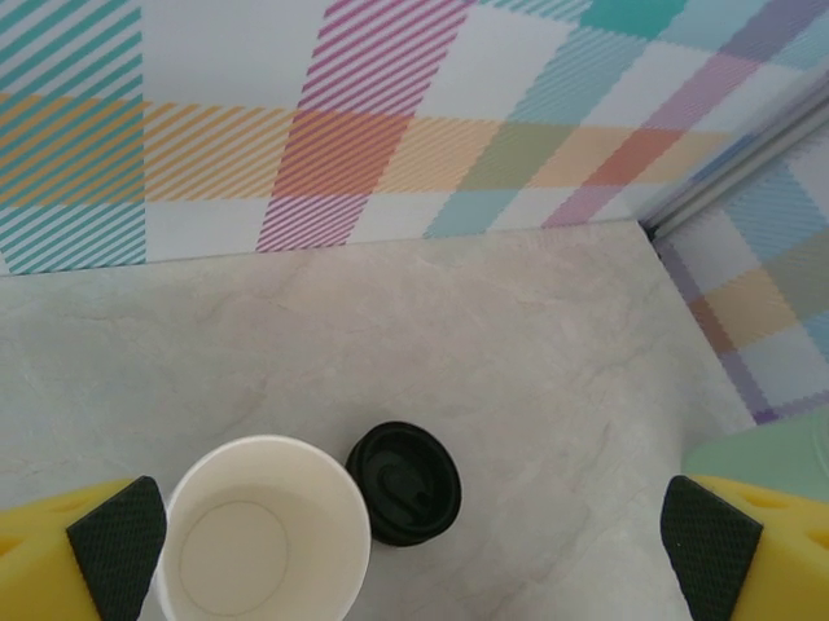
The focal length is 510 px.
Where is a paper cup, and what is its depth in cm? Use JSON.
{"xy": [268, 542], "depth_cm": 30.5}
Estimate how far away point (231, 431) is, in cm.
37.4
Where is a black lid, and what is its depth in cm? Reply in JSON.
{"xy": [404, 472], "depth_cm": 39.3}
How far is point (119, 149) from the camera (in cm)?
29.7
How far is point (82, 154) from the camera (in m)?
0.292
